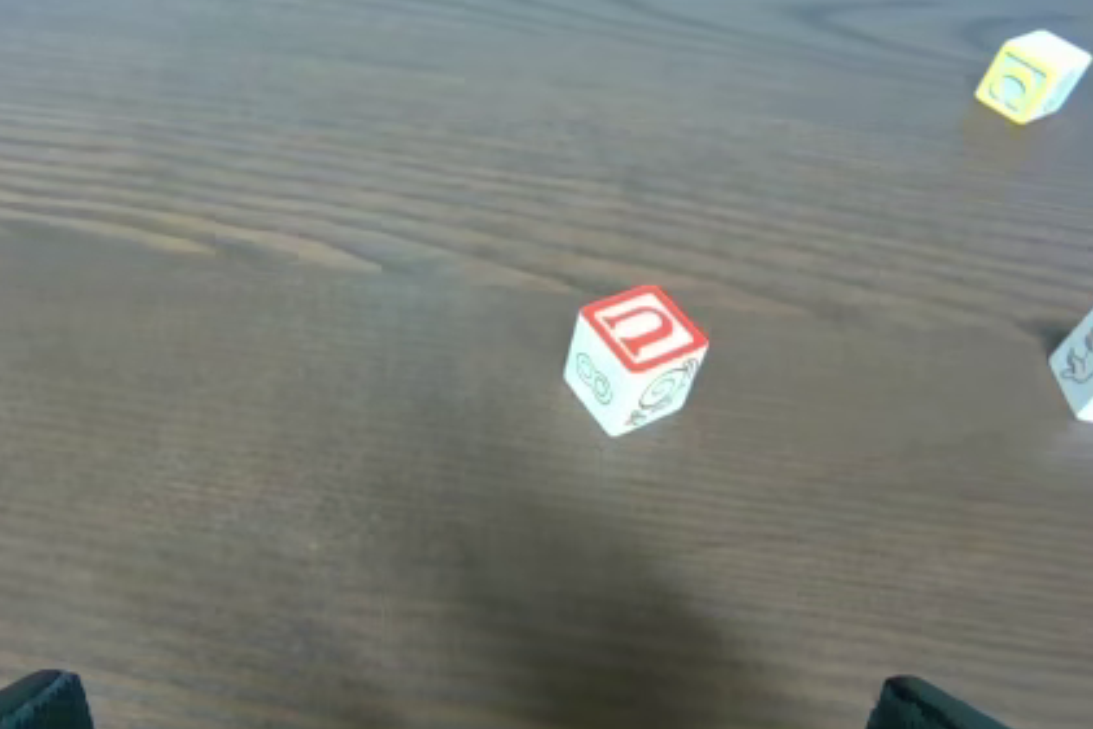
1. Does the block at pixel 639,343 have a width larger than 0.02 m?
yes
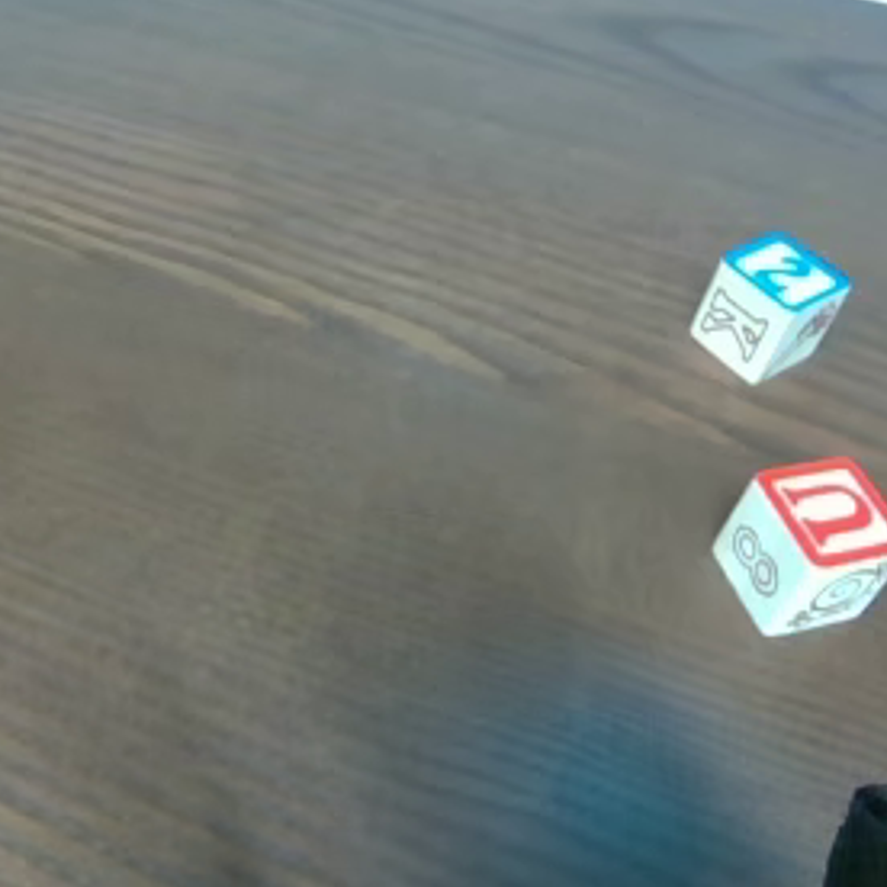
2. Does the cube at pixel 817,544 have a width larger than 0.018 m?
yes
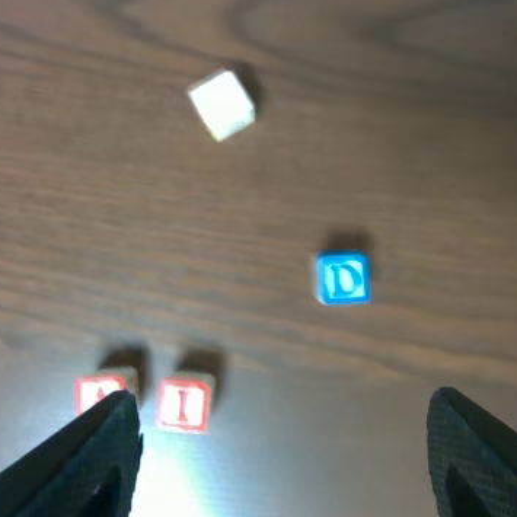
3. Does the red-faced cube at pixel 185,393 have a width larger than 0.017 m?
yes
